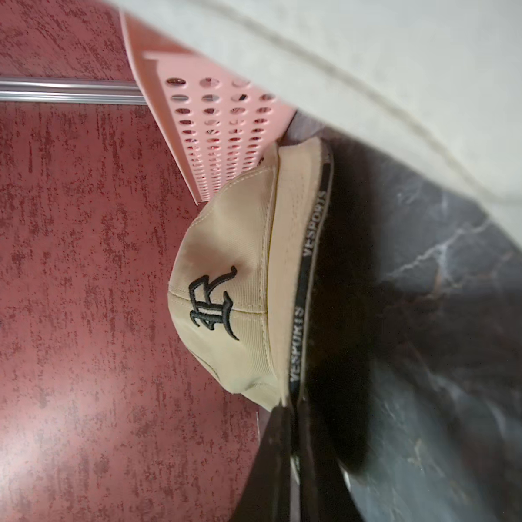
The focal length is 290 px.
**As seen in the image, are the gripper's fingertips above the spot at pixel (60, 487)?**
Yes

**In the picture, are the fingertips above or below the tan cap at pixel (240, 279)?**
Below

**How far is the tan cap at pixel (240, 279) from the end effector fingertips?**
About 0.087 meters

